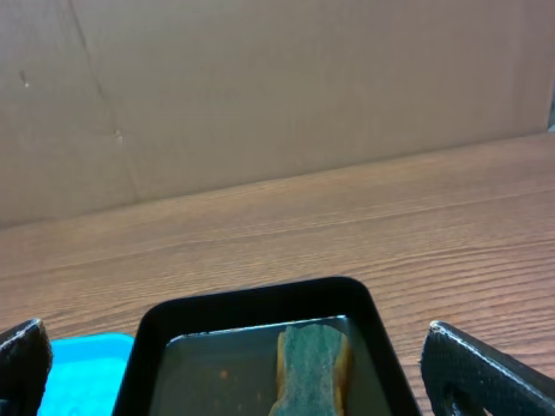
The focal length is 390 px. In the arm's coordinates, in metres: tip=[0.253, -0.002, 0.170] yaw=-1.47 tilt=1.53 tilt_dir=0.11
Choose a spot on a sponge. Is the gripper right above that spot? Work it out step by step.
Sponge: pixel (309, 362)
Spot straight below the gripper: below the picture
Gap right in the picture ≈ 0.023 m
Gap up in the picture ≈ 0.119 m
Picture right, in the arm's axes = (cos(yaw), sin(yaw)) = (cos(-1.47), sin(-1.47)) = (0.101, -0.995)
Picture up, in the arm's axes = (-sin(yaw), cos(yaw)) = (0.995, 0.101)
Move = gap right × picture right + gap up × picture up = 0.023 × (0.101, -0.995) + 0.119 × (0.995, 0.101) = (0.121, -0.011) m
Target = tip + move = (0.253, -0.002) + (0.121, -0.011) = (0.374, -0.013) m
Length of the move = √(0.121² + (-0.011)²) = 0.121 m
Lined up (within 0.02 m)? 0.121 ≥ 0.02, so no
